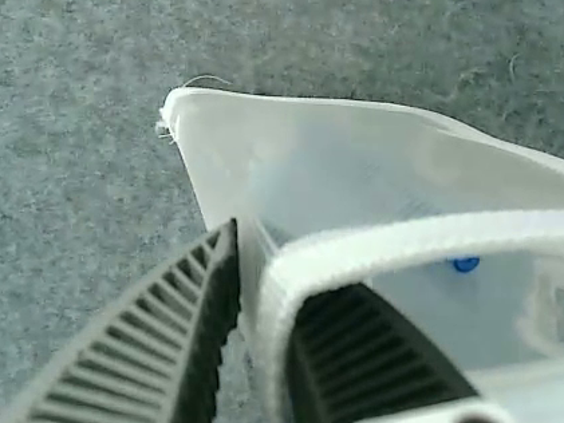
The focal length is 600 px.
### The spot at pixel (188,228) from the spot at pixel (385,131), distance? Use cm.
10.4

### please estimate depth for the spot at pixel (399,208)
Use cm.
26.7

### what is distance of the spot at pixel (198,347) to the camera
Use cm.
10.2

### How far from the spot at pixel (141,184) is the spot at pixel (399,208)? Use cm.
12.1

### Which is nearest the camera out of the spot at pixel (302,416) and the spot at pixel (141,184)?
spot at pixel (302,416)

